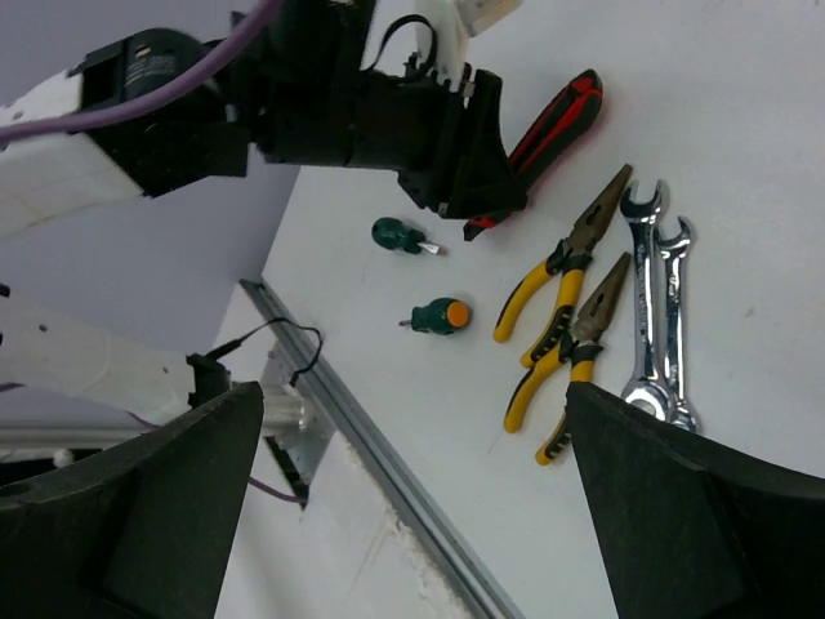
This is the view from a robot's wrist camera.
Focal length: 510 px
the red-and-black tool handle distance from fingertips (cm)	29.6
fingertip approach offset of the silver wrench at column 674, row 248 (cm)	16.5
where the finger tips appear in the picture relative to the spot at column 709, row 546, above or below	above
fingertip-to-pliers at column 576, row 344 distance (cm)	24.2
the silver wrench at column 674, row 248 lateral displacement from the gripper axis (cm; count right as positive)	16.9
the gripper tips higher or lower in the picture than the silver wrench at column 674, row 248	lower
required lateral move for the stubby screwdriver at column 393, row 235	left
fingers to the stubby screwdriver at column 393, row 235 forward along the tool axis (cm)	32.0
